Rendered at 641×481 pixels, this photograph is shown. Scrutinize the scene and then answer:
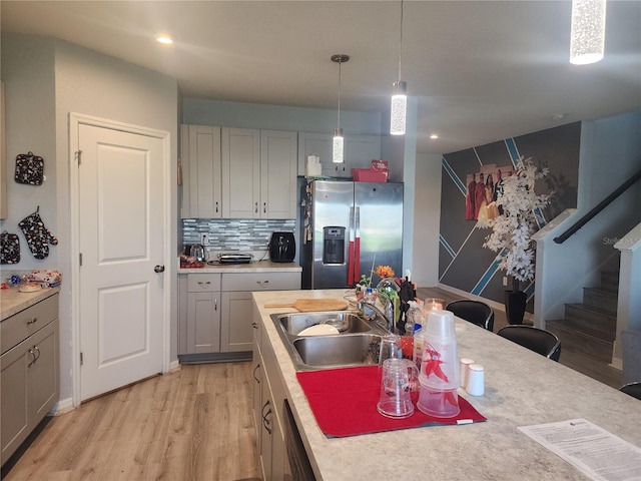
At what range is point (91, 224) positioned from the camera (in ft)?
9.50

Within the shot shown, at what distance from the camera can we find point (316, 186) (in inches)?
146

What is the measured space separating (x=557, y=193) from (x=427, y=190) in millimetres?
2691

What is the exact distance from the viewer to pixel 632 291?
3.71 m

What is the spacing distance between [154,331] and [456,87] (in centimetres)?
340

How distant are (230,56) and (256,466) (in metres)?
2.74

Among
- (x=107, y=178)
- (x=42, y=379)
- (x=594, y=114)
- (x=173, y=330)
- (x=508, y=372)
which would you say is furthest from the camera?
(x=594, y=114)

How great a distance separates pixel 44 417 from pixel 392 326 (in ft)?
7.92

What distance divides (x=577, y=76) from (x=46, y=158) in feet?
13.3

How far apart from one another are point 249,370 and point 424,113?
331 centimetres

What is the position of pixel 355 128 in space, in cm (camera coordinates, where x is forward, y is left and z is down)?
(448, -39, -126)

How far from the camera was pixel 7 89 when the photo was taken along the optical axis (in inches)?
102

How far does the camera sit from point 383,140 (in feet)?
14.3

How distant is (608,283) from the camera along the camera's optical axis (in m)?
4.93

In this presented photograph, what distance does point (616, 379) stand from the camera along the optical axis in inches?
136

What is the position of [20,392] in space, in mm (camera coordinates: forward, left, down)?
(2193, 1660, 840)

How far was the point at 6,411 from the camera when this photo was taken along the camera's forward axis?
206 cm

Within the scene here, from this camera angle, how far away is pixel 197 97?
407 centimetres

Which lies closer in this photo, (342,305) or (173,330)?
(342,305)

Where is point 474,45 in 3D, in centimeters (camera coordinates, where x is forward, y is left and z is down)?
(266, -103, -131)

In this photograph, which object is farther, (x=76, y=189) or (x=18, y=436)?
(x=76, y=189)

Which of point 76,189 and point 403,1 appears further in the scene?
point 76,189

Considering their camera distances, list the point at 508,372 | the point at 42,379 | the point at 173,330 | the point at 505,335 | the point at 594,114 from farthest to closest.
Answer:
the point at 594,114 → the point at 173,330 → the point at 42,379 → the point at 505,335 → the point at 508,372
